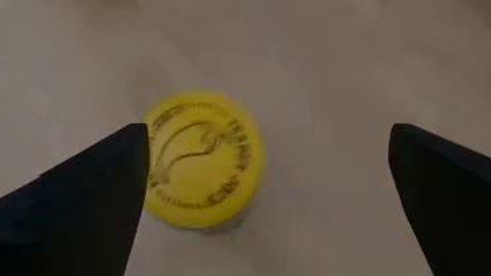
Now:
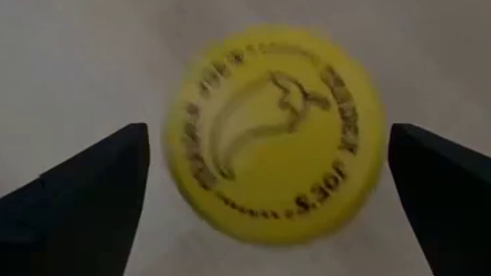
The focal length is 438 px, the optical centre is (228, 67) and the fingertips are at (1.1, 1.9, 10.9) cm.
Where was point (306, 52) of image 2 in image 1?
[220, 109]
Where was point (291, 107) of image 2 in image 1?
[208, 142]
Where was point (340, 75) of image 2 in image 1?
[240, 124]
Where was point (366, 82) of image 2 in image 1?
[256, 130]
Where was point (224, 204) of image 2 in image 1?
[162, 197]
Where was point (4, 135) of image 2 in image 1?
out of view
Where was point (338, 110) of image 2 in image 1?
[237, 146]
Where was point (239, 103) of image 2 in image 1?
[177, 138]
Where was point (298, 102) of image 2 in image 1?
[212, 139]
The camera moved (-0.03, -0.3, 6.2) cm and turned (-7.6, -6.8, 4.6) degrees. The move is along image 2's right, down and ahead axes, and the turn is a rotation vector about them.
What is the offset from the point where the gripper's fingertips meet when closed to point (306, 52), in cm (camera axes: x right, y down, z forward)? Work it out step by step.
In image 1: (220, 109)
Lens distortion: small
Without the rotation = (220, 109) rotated by (7.6, 6.8, -4.6) degrees = (273, 49)
Shift in x = 273 − 306 = -33 px
Pixels from centre = 273 − 228 = 45 px
Depth = (focal length × move right − pixels from centre × move ahead) / shift = (438 × (-0.03) − 45 × 6.2) / (-33) = (-13.14 − 279) / (-33) = -292.14 / (-33) = 8.9 cm
Right of the camera = (x − centre x) × depth / focal length = (306 − 228) × 8.9 / 438 = 1.6 cm
Down from the camera = (y − centre y) × depth / focal length = (52 − 67) × 8.9 / 438 = -0.3 cm
Offset = (right, down, depth) − fingertips = (1.6, -0.3, 8.9) − (1.1, 1.9, 10.9) = (0.5, -2.2, -2.0) cm
If I closed now, would that point be between the fingertips? no
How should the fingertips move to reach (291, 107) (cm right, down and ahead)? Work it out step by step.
In image 1: (208, 142)
Lens distortion: small
Without the rotation = (208, 142) rotated by (7.6, 6.8, -4.6) degrees = (264, 83)
Shift in x = 264 − 291 = -27 px
Pixels from centre = 264 − 228 = 36 px
Depth = (focal length × move right − pixels from centre × move ahead) / shift = (438 × (-0.03) − 36 × 6.2) / (-27) = (-13.14 − 223.2) / (-27) = -236.34 / (-27) = 8.8 cm
Right of the camera = (x − centre x) × depth / focal length = (291 − 228) × 8.8 / 438 = 1.3 cm
Down from the camera = (y − centre y) × depth / focal length = (107 − 67) × 8.8 / 438 = 0.8 cm
Offset = (right, down, depth) − fingertips = (1.3, 0.8, 8.8) − (1.1, 1.9, 10.9) = (0.2, -1.1, -2.1) cm
If I closed now, would that point be between the fingertips? maybe
